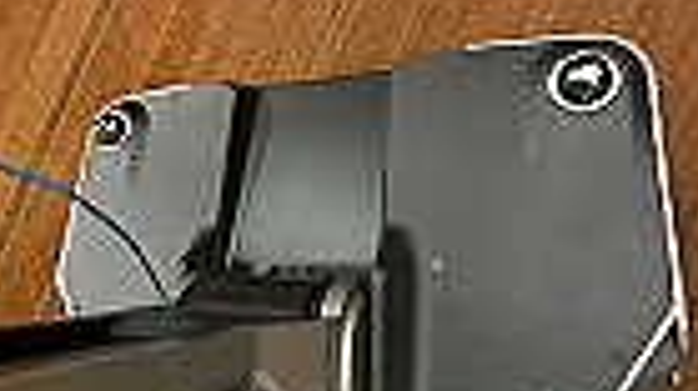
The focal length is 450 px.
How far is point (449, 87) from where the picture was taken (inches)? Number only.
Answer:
17.8
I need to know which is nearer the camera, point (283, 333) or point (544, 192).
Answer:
point (283, 333)
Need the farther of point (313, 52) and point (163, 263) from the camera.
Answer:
point (313, 52)
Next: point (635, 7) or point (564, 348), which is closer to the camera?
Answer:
point (564, 348)
